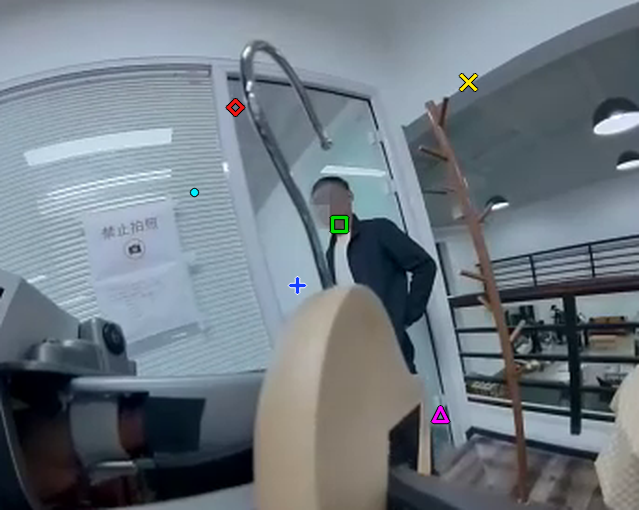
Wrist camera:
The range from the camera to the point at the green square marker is 1.32 metres.
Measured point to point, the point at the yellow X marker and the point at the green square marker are 1.15 metres apart.
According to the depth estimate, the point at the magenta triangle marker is 1.58 metres from the camera.
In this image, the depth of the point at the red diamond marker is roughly 1.36 metres.
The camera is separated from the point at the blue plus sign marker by 1.30 metres.
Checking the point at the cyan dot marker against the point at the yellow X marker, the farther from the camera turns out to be the point at the yellow X marker.
